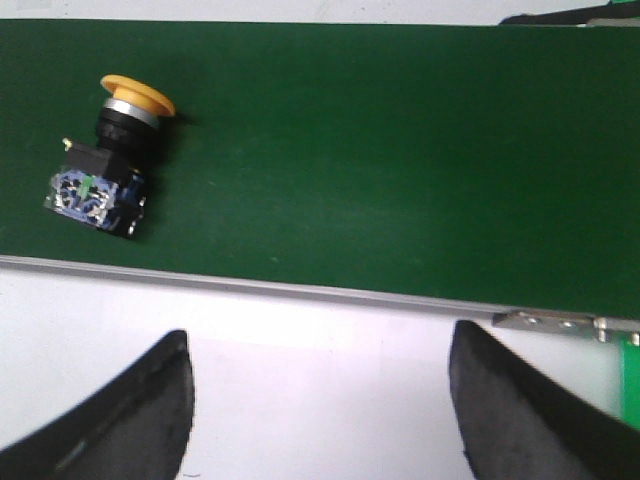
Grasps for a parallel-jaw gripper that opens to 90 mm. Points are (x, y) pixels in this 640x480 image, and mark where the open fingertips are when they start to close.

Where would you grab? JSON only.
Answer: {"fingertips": [[82, 235], [163, 91]]}

